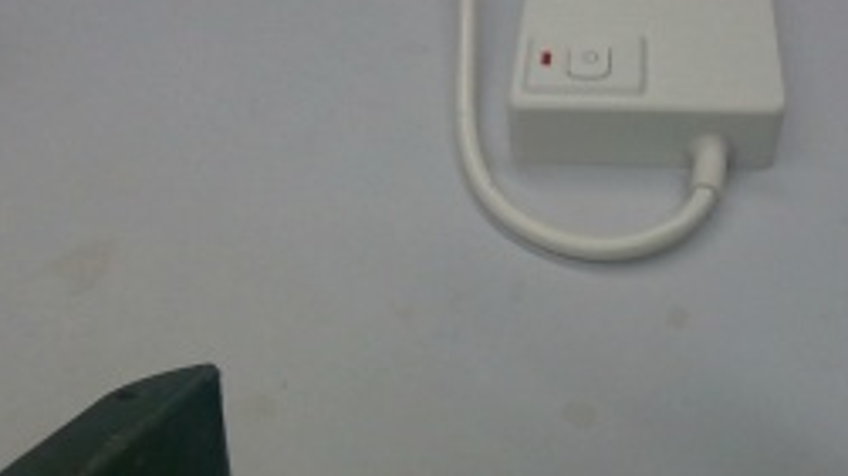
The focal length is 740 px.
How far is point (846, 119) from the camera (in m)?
0.25
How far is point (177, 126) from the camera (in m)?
0.27
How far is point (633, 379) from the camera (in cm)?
20.3
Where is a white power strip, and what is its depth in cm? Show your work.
Location: (650, 59)
Endpoints: (457, 99), (782, 99)
Span in pixels = 782 − 457 = 325 px
Physical span ≈ 10.6 cm
Depth = focal length × physical span ÷ span in pixels = 740 × 10.6 ÷ 325 = 24.1 cm
